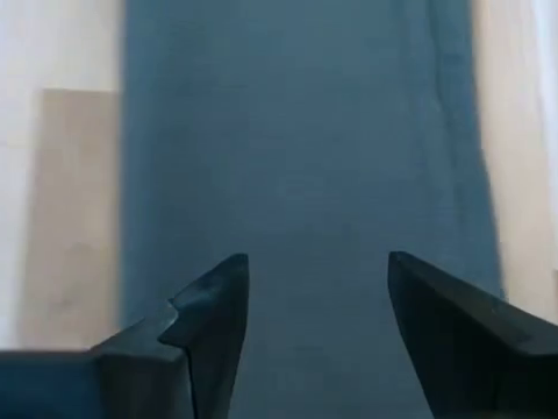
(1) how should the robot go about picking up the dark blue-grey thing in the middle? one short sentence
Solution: pinch it gently by an edge and lift slowly.
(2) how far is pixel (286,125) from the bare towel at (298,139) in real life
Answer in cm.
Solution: 0.9
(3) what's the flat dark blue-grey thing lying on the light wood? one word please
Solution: cloth
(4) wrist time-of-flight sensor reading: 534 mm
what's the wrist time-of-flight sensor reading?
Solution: 534 mm
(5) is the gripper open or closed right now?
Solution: open, fingers apart
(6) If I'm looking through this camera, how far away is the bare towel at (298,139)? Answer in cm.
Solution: 18.7
